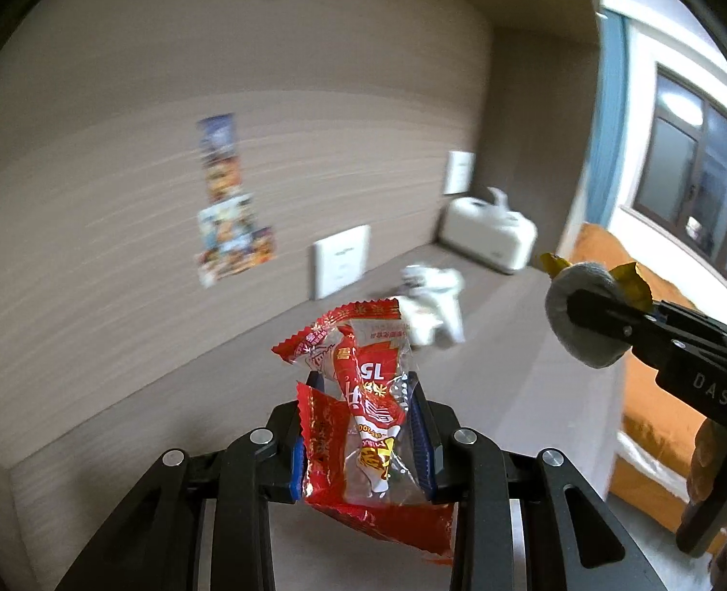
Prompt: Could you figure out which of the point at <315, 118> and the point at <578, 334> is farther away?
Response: The point at <315, 118>.

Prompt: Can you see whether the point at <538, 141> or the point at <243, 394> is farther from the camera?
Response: The point at <538, 141>.

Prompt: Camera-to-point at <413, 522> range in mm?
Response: 75 millimeters.

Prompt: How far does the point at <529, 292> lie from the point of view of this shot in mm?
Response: 470 millimeters.

